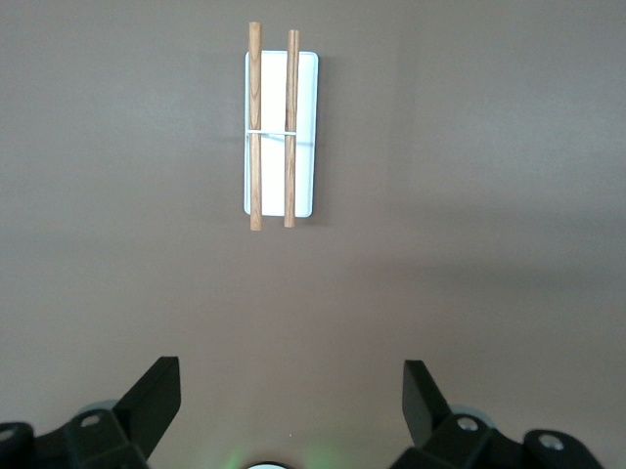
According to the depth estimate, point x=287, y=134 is 48 centimeters from the camera.
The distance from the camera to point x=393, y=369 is 65 centimeters.
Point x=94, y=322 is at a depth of 65 centimeters.
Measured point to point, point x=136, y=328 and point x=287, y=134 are 43 centimeters apart.
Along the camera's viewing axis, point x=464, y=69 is 55 centimeters out.
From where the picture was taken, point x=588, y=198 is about 58 centimeters away.
